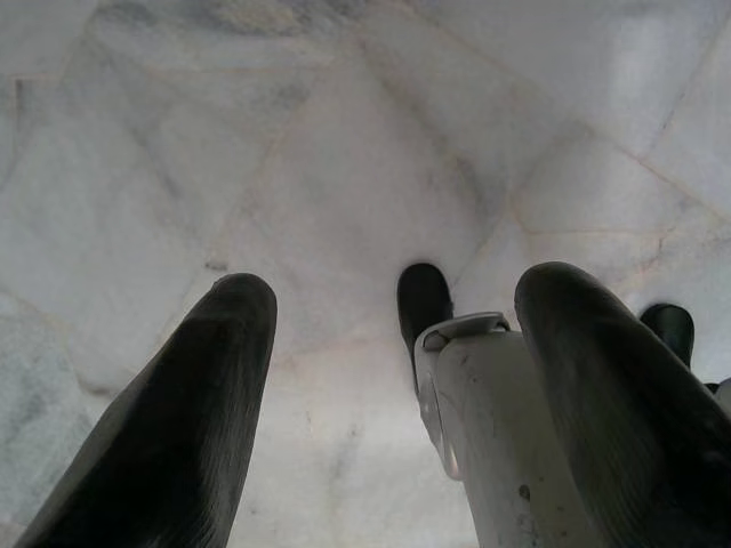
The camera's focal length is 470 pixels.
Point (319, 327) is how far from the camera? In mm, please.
636 millimetres
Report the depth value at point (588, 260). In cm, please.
60.5 centimetres
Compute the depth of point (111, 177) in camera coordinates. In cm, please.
64.4 centimetres
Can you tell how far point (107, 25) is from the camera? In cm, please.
62.9 centimetres
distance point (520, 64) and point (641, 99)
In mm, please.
161 millimetres
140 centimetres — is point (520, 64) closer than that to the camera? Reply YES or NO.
YES
